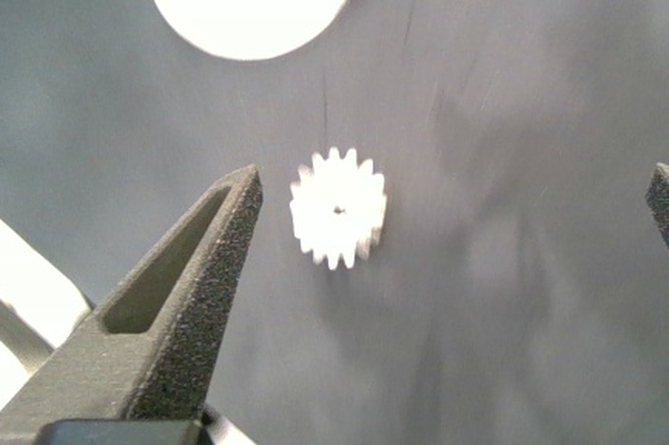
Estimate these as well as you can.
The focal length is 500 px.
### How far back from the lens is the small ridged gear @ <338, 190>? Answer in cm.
The small ridged gear @ <338, 190> sits about 28.1 cm away.

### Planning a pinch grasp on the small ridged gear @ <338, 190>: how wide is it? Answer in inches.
About 2.1 in across.

